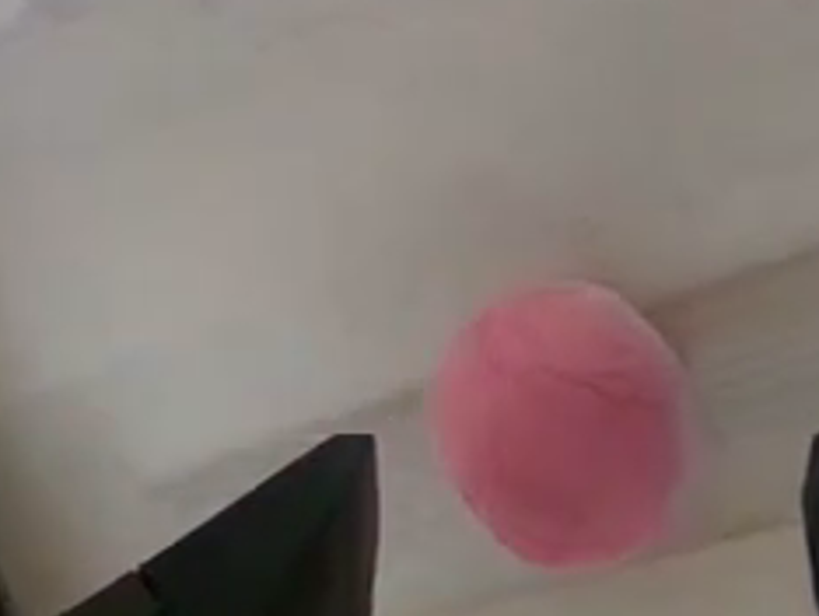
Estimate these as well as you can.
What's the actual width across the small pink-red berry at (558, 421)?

2.9 cm

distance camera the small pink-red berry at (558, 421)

12.6 cm

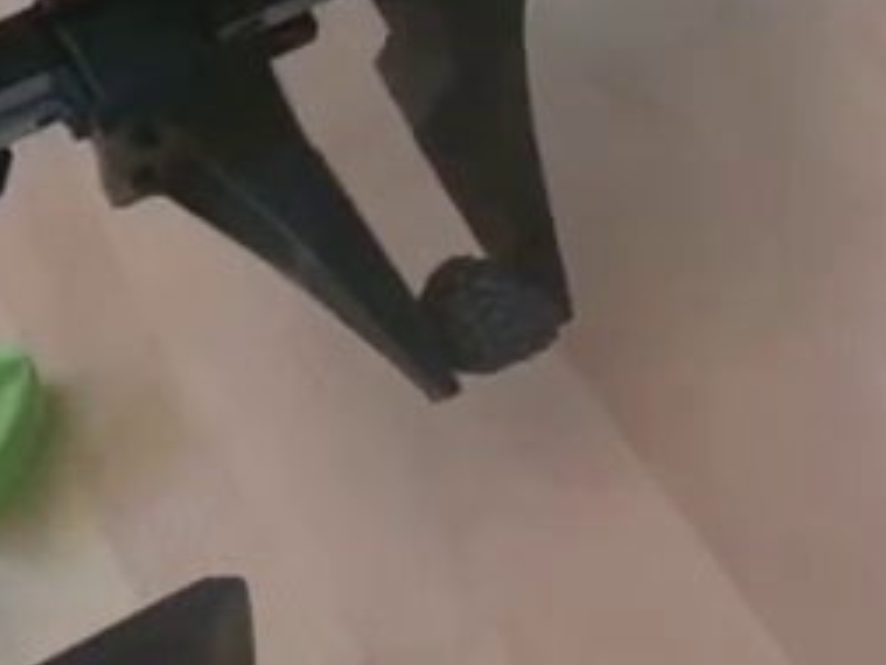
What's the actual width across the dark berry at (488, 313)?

2.2 cm

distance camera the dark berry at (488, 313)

22.1 cm

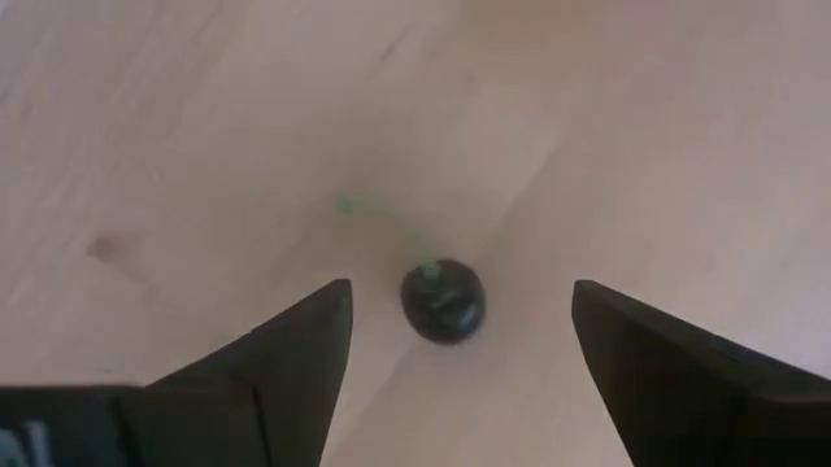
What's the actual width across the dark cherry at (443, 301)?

2.6 cm

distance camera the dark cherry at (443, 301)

13.0 cm

